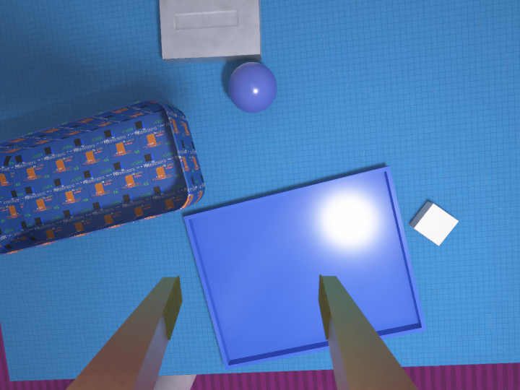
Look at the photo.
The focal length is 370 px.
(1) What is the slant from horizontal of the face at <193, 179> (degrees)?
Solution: 90
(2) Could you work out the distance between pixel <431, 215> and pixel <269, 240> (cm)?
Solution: 23
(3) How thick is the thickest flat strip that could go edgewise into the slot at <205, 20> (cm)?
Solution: 2
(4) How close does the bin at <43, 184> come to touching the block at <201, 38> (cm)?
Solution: 6
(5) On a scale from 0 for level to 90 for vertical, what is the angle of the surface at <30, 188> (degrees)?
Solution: 0
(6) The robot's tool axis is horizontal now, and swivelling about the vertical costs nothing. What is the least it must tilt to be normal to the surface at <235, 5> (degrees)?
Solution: 90
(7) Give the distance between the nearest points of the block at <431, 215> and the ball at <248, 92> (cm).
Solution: 26
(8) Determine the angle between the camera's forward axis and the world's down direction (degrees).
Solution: 8
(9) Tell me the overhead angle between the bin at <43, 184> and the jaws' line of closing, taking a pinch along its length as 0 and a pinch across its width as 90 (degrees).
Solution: 14
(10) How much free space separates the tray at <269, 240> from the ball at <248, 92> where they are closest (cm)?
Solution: 12
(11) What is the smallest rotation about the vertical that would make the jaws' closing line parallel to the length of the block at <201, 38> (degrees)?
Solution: 1
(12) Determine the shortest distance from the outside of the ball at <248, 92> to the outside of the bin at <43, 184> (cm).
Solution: 8
